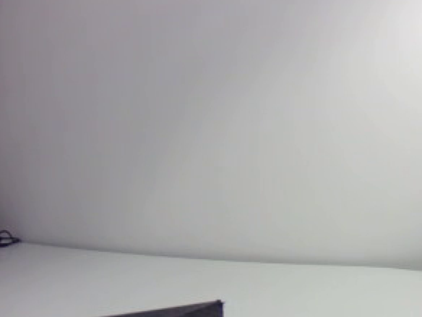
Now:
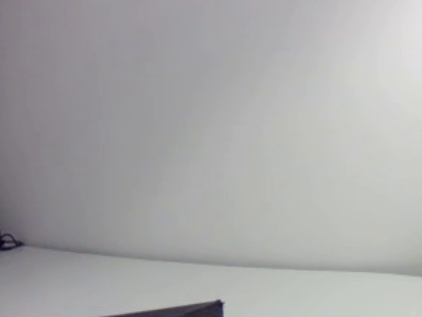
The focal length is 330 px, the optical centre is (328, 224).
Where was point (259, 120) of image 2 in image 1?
[258, 115]
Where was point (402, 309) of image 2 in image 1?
[402, 305]
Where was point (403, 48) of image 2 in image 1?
[402, 42]
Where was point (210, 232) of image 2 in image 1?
[208, 227]
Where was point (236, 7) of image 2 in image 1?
[234, 2]
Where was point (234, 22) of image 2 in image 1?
[233, 17]
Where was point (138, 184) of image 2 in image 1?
[135, 180]
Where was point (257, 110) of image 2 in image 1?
[256, 104]
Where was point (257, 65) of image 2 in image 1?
[256, 60]
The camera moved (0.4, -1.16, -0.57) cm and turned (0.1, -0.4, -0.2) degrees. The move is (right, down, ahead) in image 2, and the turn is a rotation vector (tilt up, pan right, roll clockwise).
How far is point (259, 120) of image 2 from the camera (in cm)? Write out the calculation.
Match in image 1: (258, 115)
Lens distortion: too large to triangulate
Depth ~ 73.2 cm
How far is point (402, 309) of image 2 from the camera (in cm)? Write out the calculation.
Match in image 1: (402, 305)
Lens distortion: small
With the camera's turn undone = (402, 305) rotated by (-0.1, 0.4, 0.2) degrees = (404, 306)
Disparity in y = 306 - 309 = -3 px, too small to triangulate
Depth ~ 59.5 cm
